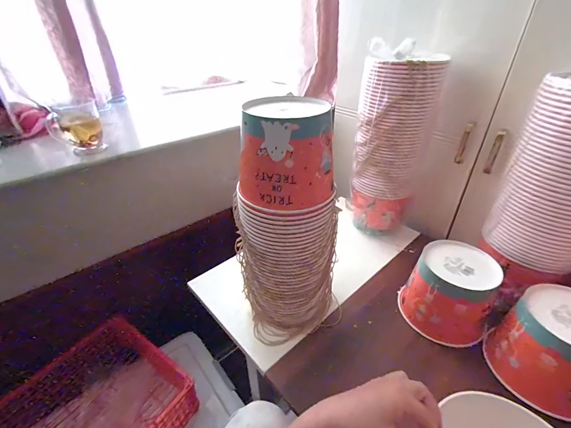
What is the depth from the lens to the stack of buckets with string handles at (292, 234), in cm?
50.3
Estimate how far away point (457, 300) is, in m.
0.490
